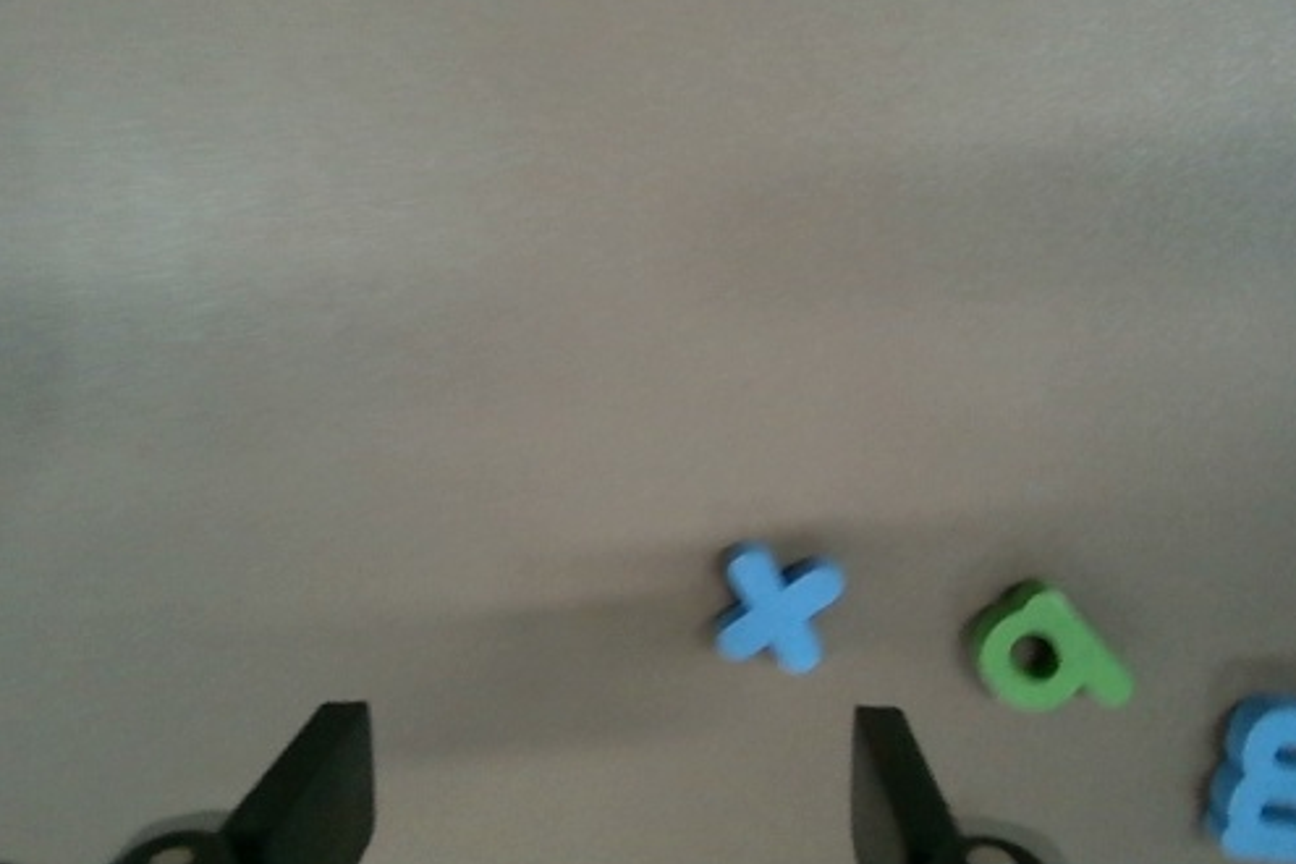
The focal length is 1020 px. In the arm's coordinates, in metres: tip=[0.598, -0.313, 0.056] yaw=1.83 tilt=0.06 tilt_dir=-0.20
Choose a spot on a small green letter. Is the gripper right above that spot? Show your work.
Small green letter: pixel (1069, 661)
Going straight down, the gripper lands at: (635, 633)
Error right in the picture ≈ 0.094 m
Error up in the picture ≈ -0.004 m
Picture right, in the arm's axes = (cos(yaw), sin(yaw)) = (cos(1.83), sin(1.83)) = (-0.256, 0.967)
Picture up, in the arm's axes = (-sin(yaw), cos(yaw)) = (-0.967, -0.256)
Move = error right × picture right + error up × picture up = 0.094 × (-0.256, 0.967) + (-0.004) × (-0.967, -0.256) = (-0.020, 0.092) m
Target = tip + move = (0.598, -0.313) + (-0.020, 0.092) = (0.578, -0.221) m
Distance to move = √((-0.020)² + 0.092²) = 0.094 m
Lined up (within 0.02 m)? 0.094 ≥ 0.02, so no
